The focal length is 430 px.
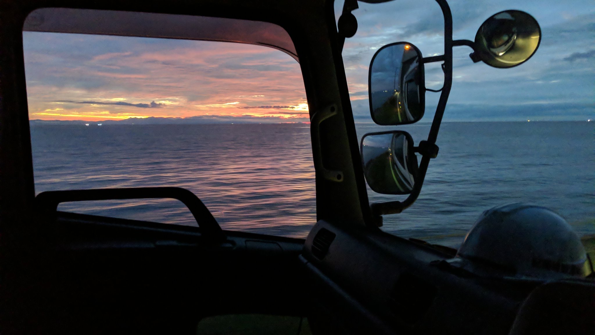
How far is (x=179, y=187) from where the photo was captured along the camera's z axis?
86.0 inches

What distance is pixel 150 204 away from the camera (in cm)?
711

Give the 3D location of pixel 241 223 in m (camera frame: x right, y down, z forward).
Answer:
(-0.80, 0.80, 6.13)

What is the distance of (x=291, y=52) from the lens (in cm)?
229

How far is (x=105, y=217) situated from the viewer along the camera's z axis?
2.28 meters

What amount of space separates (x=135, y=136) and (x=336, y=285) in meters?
53.5

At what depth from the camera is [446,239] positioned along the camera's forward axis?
3.63 metres

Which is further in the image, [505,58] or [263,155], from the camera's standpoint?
[263,155]

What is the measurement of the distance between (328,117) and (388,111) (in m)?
0.40

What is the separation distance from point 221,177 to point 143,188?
905 centimetres

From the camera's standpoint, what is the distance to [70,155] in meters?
21.4

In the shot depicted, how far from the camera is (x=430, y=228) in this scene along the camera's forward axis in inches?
172

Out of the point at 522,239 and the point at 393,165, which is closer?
the point at 522,239

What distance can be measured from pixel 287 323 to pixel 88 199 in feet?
4.13

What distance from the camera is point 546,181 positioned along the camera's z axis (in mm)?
9562

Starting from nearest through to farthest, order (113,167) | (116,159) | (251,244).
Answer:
(251,244) < (113,167) < (116,159)

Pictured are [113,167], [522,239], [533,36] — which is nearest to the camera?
[522,239]

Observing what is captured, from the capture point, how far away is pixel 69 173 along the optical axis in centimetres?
1281

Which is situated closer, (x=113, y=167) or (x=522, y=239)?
(x=522, y=239)

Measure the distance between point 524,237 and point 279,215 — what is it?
5641mm

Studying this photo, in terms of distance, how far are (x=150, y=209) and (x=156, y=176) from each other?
5.58m

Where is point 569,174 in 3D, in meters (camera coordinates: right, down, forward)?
(6.46, 0.16, 10.14)

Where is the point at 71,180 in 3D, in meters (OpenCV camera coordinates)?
(-5.90, 0.35, 11.15)
